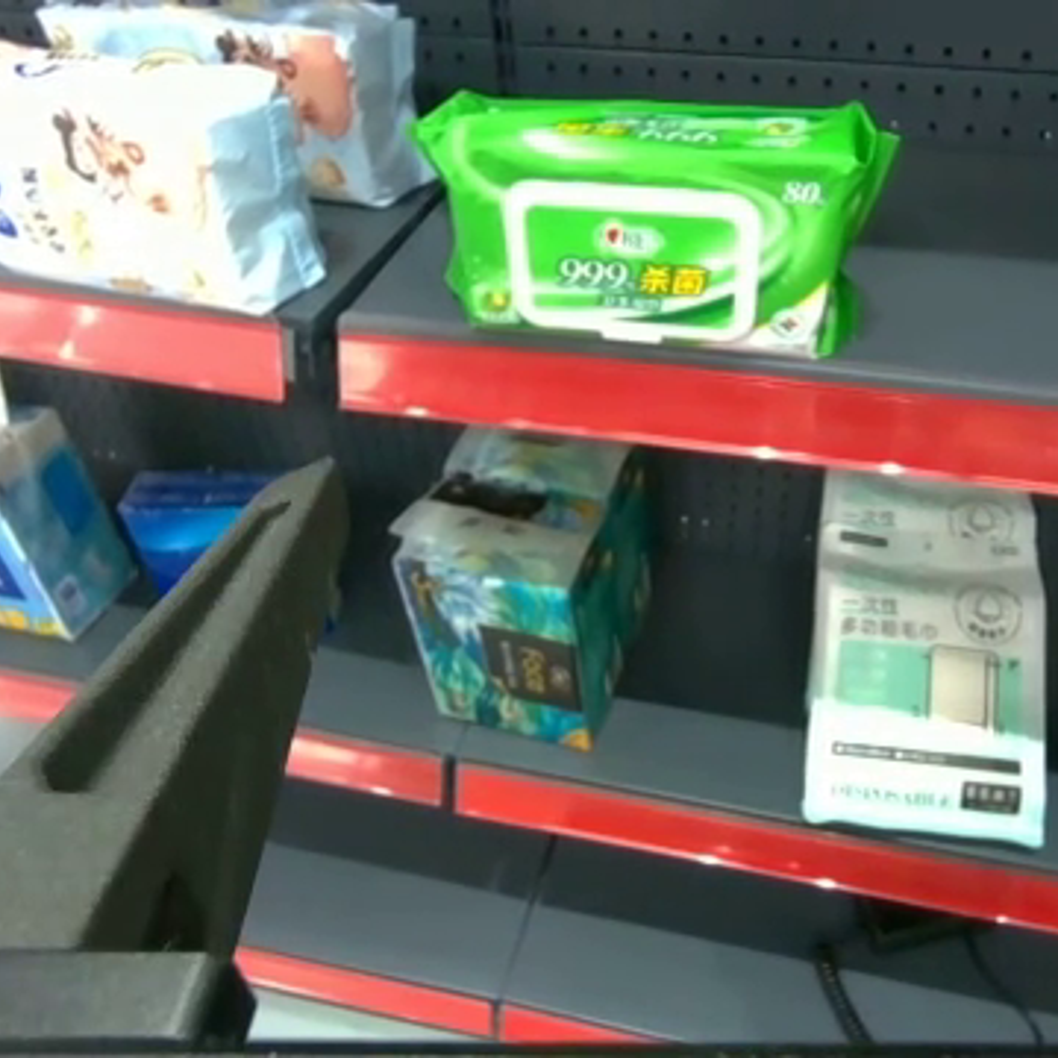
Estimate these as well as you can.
need width of the green wipes pack
Give it in cm. Spell it out.
eleven centimetres
What's the real length of the green wipes pack, longest dimension, in cm? Spell it out.
eighteen centimetres
Please report the distance between the lens and the green wipes pack. Give it in cm. Spell it out.
forty-two centimetres
